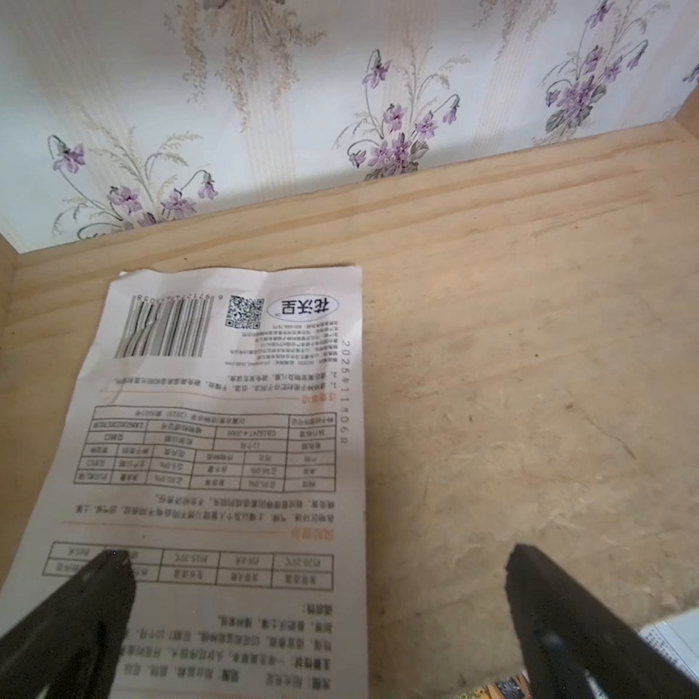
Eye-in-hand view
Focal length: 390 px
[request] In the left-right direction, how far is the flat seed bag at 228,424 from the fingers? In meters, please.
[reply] The side offset from the fingertips to the flat seed bag at 228,424 works out to 0.034 meters left.
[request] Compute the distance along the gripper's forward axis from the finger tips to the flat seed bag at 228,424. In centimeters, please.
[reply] Counting only the direction the gripper points, the flat seed bag at 228,424 is ahead of the jaw tips by 5.3 centimeters.
